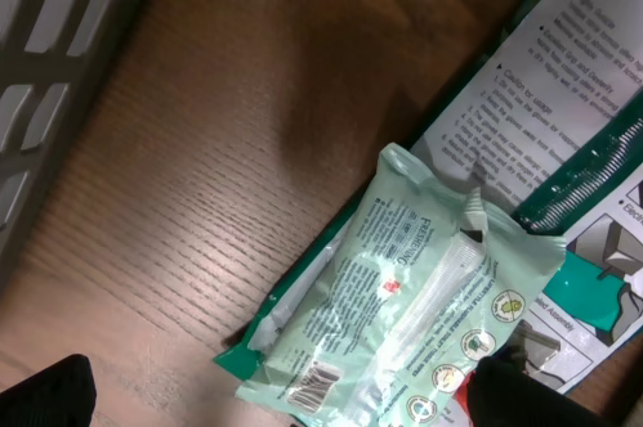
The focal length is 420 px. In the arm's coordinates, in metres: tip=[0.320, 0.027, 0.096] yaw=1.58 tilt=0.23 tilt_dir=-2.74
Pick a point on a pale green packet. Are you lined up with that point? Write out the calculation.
Pale green packet: at (419, 297)
Where the gripper would land: (296, 247)
Gap right in the image ≈ 0.050 m
Gap up in the image ≈ -0.007 m
Image right, in the arm's axes = (cos(yaw), sin(yaw)) = (cos(1.58), sin(1.58)) = (-0.009, 1.000)
Image up, in the arm's axes = (-sin(yaw), cos(yaw)) = (-1.000, -0.009)
Move = gap right × image right + gap up × image up = 0.050 × (-0.009, 1.000) + (-0.007) × (-1.000, -0.009) = (0.007, 0.050) m
Goal = tip + move = (0.320, 0.027) + (0.007, 0.050) = (0.327, 0.077) m
Length of the move = √(0.007² + 0.050²) = 0.050 m
Lined up (within 0.02 m)? 0.050 ≥ 0.02, so no
